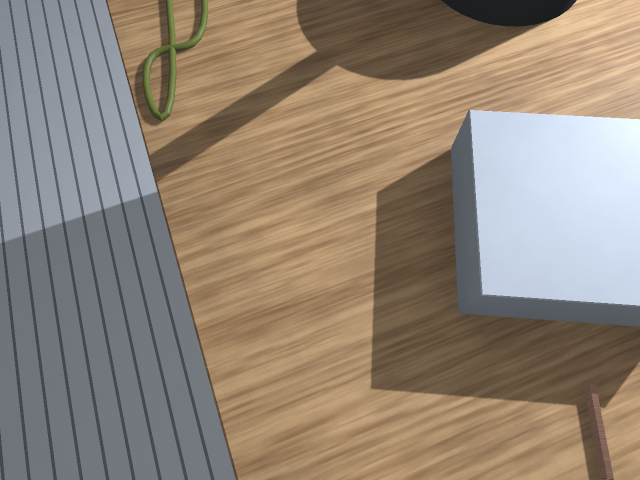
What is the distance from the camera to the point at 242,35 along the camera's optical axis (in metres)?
0.422

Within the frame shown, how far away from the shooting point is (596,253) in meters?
0.277

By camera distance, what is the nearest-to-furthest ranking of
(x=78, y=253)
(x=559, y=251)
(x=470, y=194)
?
1. (x=559, y=251)
2. (x=470, y=194)
3. (x=78, y=253)

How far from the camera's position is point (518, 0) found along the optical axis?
396mm

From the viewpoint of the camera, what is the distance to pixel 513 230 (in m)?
0.284

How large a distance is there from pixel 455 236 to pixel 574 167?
9.4 centimetres

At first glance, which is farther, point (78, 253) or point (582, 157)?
point (78, 253)

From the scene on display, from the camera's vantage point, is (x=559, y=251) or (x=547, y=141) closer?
(x=559, y=251)

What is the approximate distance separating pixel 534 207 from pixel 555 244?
0.028 metres

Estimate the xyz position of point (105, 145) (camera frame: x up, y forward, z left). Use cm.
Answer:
(29.0, 131.9, 65.8)

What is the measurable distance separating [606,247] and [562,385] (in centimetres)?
9.9

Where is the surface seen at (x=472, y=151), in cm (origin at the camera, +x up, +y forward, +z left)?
(6.3, 30.8, -10.9)

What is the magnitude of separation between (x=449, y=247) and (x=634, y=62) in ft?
0.882

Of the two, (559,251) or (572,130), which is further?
(572,130)

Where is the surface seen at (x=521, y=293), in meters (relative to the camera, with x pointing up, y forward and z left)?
(-0.033, 0.268, -0.126)

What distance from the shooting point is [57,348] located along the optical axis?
108.7cm

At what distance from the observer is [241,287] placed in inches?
12.79

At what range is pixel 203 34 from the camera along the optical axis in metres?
0.420

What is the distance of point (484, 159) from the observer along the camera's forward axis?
305 mm

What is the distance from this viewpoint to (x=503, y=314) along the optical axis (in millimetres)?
307

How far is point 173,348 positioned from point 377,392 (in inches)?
35.60

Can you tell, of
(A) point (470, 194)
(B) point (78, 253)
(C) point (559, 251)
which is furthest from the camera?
(B) point (78, 253)

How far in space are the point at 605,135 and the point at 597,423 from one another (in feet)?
0.655
